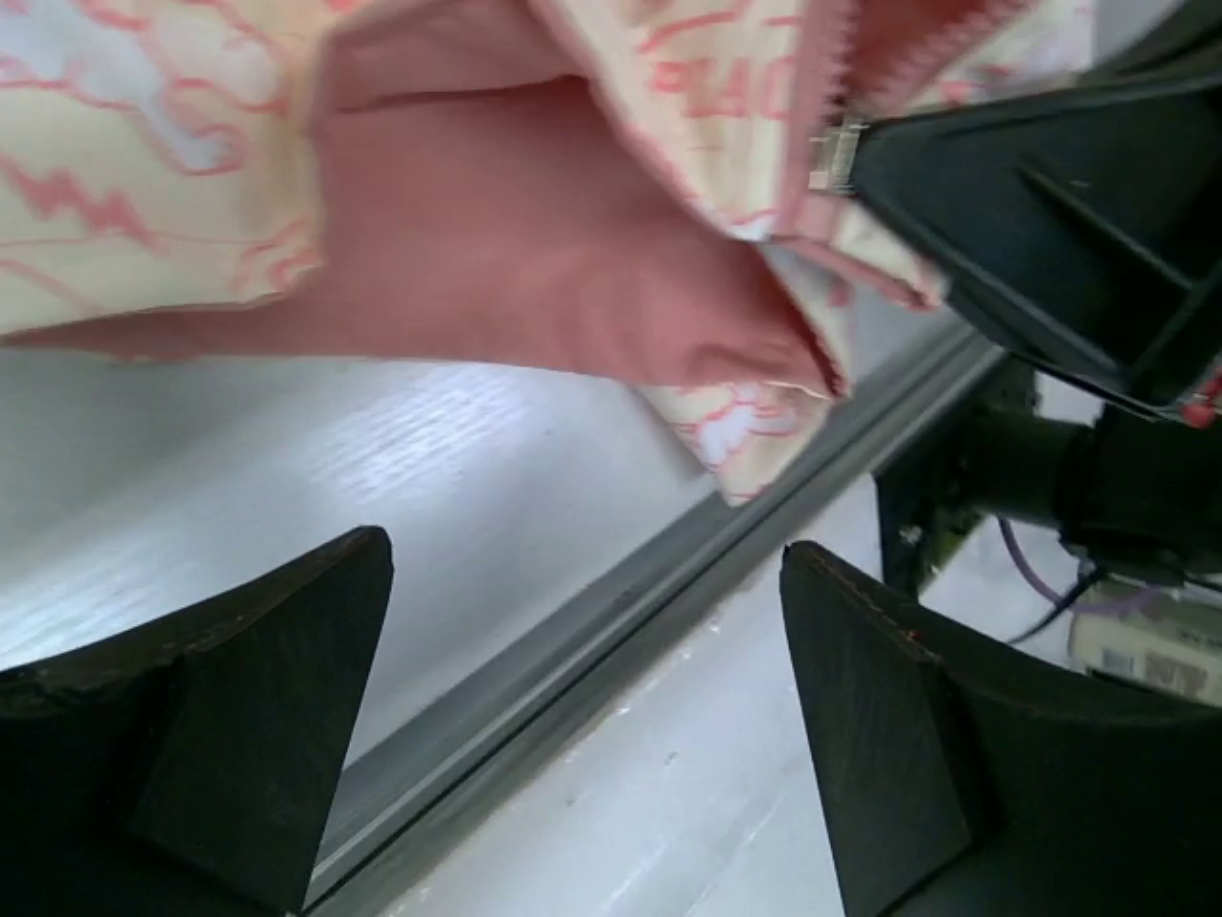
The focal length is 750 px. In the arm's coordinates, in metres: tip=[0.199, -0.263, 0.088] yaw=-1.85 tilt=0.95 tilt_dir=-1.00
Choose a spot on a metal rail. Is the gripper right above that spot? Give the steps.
Metal rail: pixel (631, 612)
Going straight down, the gripper lands at: (394, 477)
Offset right in the image ≈ 0.098 m
Offset up in the image ≈ -0.071 m
Image right, in the arm's axes = (cos(yaw), sin(yaw)) = (cos(-1.85), sin(-1.85)) = (-0.276, -0.961)
Image up, in the arm's axes = (-sin(yaw), cos(yaw)) = (0.961, -0.276)
Move = offset right · image right + offset up · image up = 0.098 · (-0.276, -0.961) + (-0.071) · (0.961, -0.276) = (-0.095, -0.075) m
Target = tip + move = (0.199, -0.263) + (-0.095, -0.075) = (0.104, -0.338) m
Distance to move = √((-0.095)² + (-0.075)²) = 0.121 m
Lined up (within 0.02 m)? 0.121 ≥ 0.02, so no
